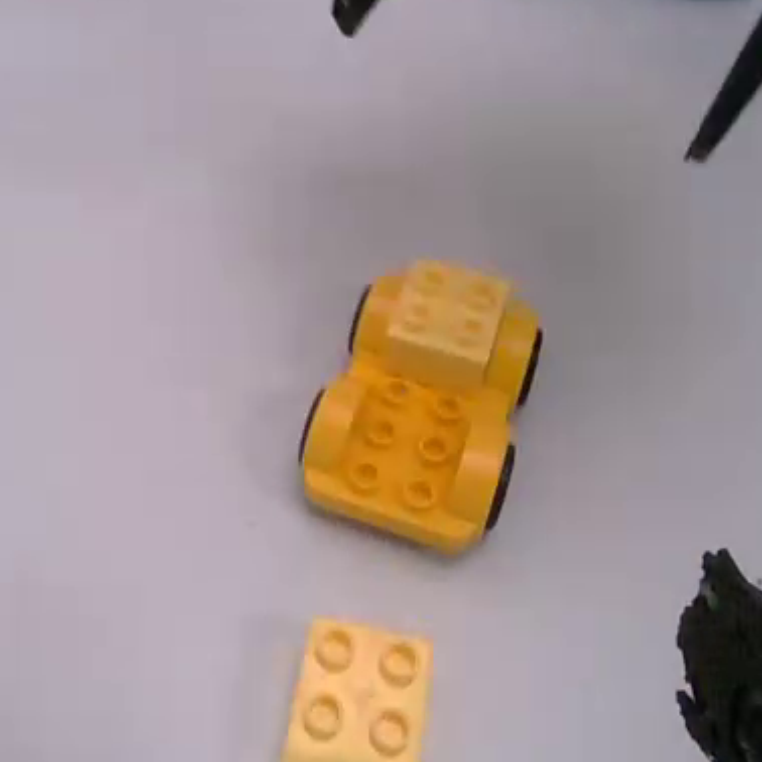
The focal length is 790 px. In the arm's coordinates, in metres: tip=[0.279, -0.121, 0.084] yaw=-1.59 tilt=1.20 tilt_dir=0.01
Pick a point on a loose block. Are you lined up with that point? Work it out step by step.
Loose block: pixel (355, 718)
Spot straight below the gripper: below the image
Error right in the image ≈ 0.006 m
Error up in the image ≈ 0.018 m
Image right, in the arm's axes = (cos(yaw), sin(yaw)) = (cos(-1.59), sin(-1.59)) = (-0.019, -1.000)
Image up, in the arm's axes = (-sin(yaw), cos(yaw)) = (1.000, -0.019)
Move = error right × image right + error up × image up = 0.006 × (-0.019, -1.000) + 0.018 × (1.000, -0.019) = (0.018, -0.006) m
Goal = tip + move = (0.279, -0.121) + (0.018, -0.006) = (0.297, -0.127) m
Length of the move = √(0.018² + (-0.006)²) = 0.019 m
Lined up (within 0.02 m)? 0.019 < 0.02, so yes
